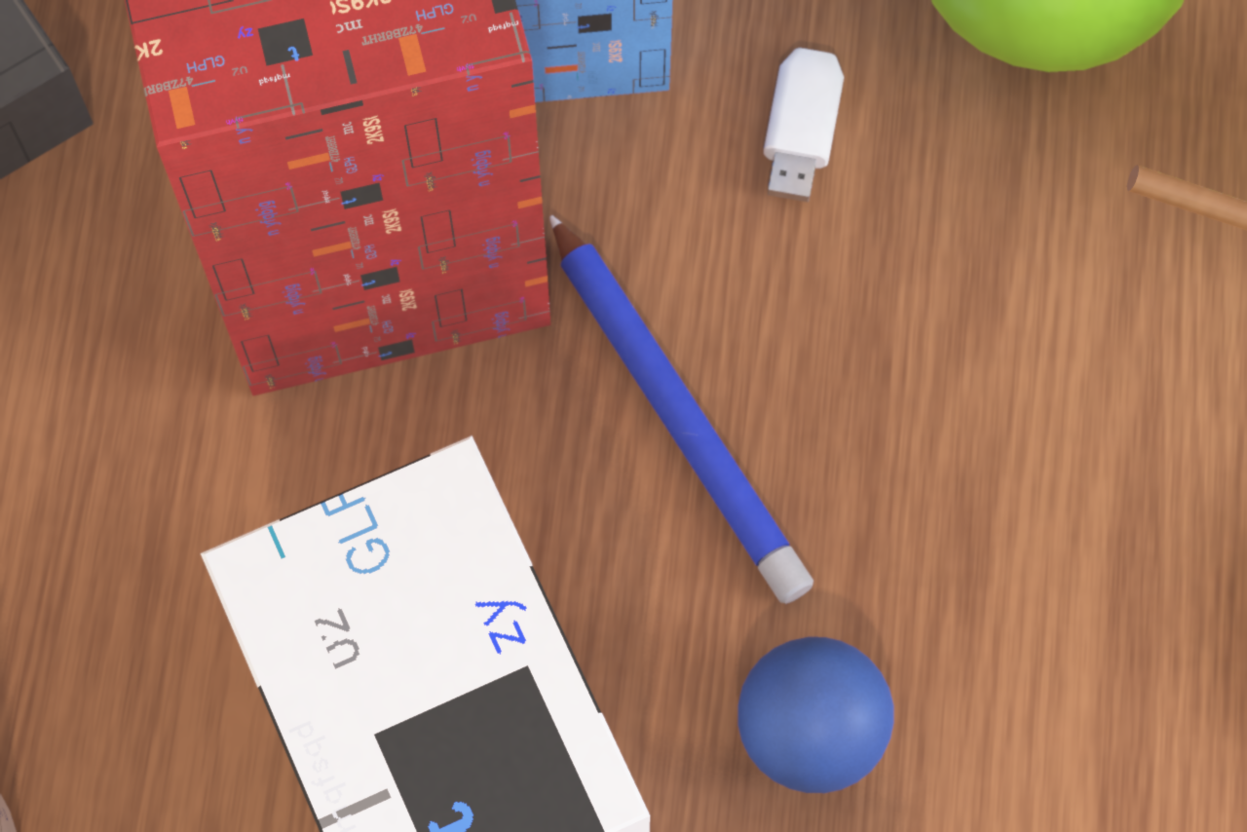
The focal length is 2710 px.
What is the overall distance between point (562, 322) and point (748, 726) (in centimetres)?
13.5

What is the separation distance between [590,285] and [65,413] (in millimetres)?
151

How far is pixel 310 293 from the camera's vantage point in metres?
0.701

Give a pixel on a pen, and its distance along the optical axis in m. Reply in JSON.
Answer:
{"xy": [682, 417], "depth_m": 0.746}

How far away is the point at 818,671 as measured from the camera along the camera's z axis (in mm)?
692

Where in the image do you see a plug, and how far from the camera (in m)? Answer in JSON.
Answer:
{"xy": [802, 121], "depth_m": 0.776}

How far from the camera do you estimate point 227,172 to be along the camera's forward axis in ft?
2.045

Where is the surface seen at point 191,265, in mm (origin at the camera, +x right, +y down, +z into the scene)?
(-123, -43, 772)

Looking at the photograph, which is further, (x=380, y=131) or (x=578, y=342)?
(x=578, y=342)

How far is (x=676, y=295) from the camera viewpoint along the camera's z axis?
0.769m

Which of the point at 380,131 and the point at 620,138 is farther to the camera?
the point at 620,138

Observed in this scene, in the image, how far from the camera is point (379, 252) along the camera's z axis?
0.688 meters

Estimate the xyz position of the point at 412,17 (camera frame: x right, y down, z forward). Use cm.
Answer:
(-4.8, -9.0, 61.2)

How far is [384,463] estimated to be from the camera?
0.752 m

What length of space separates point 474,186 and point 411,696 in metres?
0.146

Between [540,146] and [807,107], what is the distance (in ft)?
0.255

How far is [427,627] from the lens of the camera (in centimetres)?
58.1

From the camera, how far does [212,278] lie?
2.218 feet

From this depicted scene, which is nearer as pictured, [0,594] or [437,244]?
[437,244]
